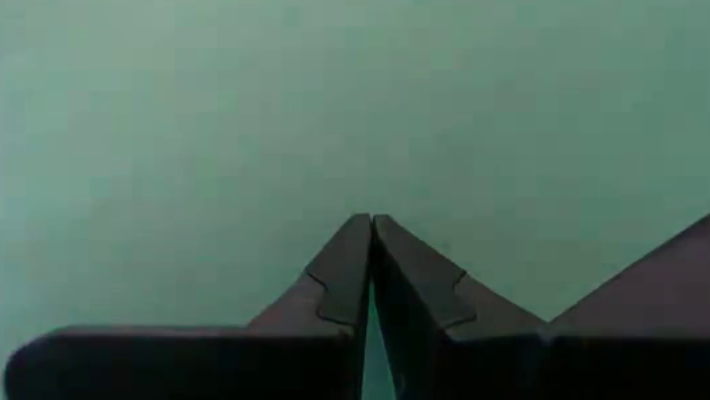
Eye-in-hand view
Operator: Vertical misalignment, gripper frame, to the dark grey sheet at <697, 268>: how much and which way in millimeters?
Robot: Move 5 millimetres down.
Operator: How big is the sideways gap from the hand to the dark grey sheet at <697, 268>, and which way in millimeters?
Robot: Something like 82 millimetres to the right.
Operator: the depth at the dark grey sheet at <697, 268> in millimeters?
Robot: Roughly 106 millimetres.
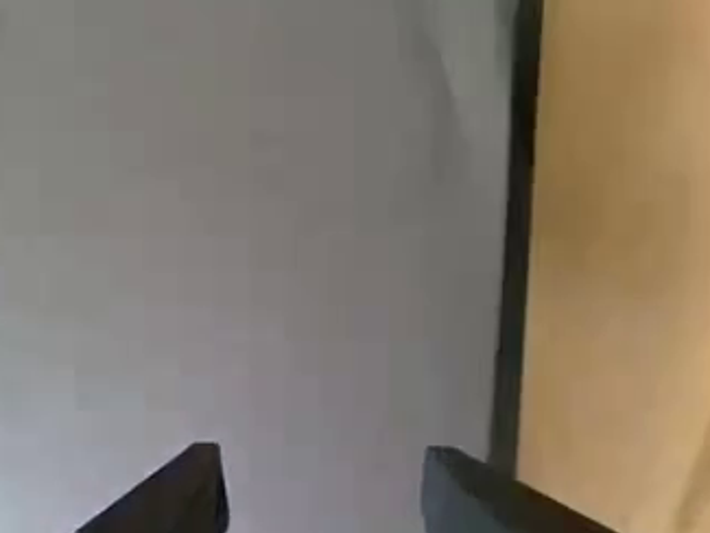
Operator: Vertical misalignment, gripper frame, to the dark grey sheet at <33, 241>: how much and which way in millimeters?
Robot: Move 17 millimetres up.
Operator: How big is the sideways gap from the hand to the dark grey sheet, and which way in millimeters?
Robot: Something like 74 millimetres to the left.
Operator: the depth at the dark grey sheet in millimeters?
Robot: Roughly 202 millimetres.
